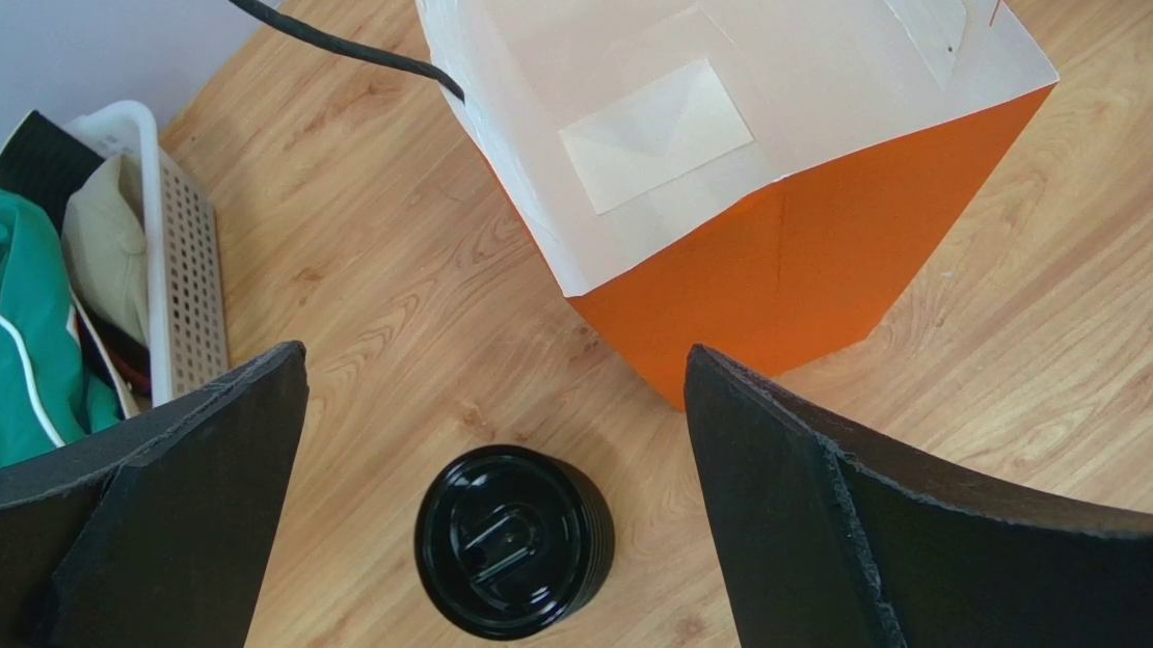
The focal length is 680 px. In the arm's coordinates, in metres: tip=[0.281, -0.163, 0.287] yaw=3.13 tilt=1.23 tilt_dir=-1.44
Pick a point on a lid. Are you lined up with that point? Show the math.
Lid: at (504, 530)
Going straight down, the gripper lands at: (673, 456)
Offset right in the image ≈ -0.076 m
Offset up in the image ≈ -0.040 m
Image right, in the arm's axes = (cos(yaw), sin(yaw)) = (cos(3.13), sin(3.13)) = (-1.000, 0.012)
Image up, in the arm's axes = (-sin(yaw), cos(yaw)) = (-0.012, -1.000)
Move = offset right × image right + offset up × image up = -0.076 × (-1.000, 0.012) + (-0.040) × (-0.012, -1.000) = (0.076, 0.039) m
Target = tip + move = (0.281, -0.163) + (0.076, 0.039) = (0.357, -0.124) m
Length of the move = √(0.076² + 0.039²) = 0.085 m
Lined up (within 0.02 m)? 0.085 ≥ 0.02, so no
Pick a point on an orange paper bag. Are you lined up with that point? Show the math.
Orange paper bag: at (753, 73)
Going straight down, the gripper lands at: (673, 456)
Offset right in the image ≈ 0.070 m
Offset up in the image ≈ 0.232 m
Image right, in the arm's axes = (cos(yaw), sin(yaw)) = (cos(3.13), sin(3.13)) = (-1.000, 0.012)
Image up, in the arm's axes = (-sin(yaw), cos(yaw)) = (-0.012, -1.000)
Move = offset right × image right + offset up × image up = 0.070 × (-1.000, 0.012) + 0.232 × (-0.012, -1.000) = (-0.073, -0.231) m
Target = tip + move = (0.281, -0.163) + (-0.073, -0.231) = (0.208, -0.394) m
Length of the move = √((-0.073)² + (-0.231)²) = 0.242 m
Lined up (within 0.02 m)? 0.242 ≥ 0.02, so no
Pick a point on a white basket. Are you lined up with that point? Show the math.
White basket: at (185, 324)
Going straight down, the gripper lands at: (673, 456)
Offset right in the image ≈ -0.311 m
Offset up in the image ≈ 0.088 m
Image right, in the arm's axes = (cos(yaw), sin(yaw)) = (cos(3.13), sin(3.13)) = (-1.000, 0.012)
Image up, in the arm's axes = (-sin(yaw), cos(yaw)) = (-0.012, -1.000)
Move = offset right × image right + offset up × image up = -0.311 × (-1.000, 0.012) + 0.088 × (-0.012, -1.000) = (0.310, -0.092) m
Target = tip + move = (0.281, -0.163) + (0.310, -0.092) = (0.591, -0.255) m
Length of the move = √(0.310² + (-0.092)²) = 0.323 m
Lined up (within 0.02 m)? 0.323 ≥ 0.02, so no
